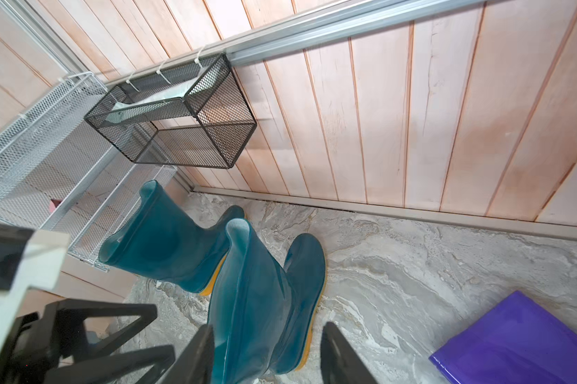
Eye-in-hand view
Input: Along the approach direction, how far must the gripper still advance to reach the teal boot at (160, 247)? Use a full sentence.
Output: Ignoring sideways offset, the teal boot at (160, 247) is ahead of the fingertips along the gripper's axis by 29.7 cm.
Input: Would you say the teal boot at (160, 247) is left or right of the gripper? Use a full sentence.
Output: Relative to my fingers, the teal boot at (160, 247) is on my left.
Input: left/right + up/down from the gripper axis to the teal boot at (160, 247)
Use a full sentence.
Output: Aligning the claw with the teal boot at (160, 247) in the gripper's own frame takes 20.7 cm to the left and 17.9 cm down.
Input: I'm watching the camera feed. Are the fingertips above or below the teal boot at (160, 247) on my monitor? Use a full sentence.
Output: The fingertips appear below the teal boot at (160, 247) in the picture.
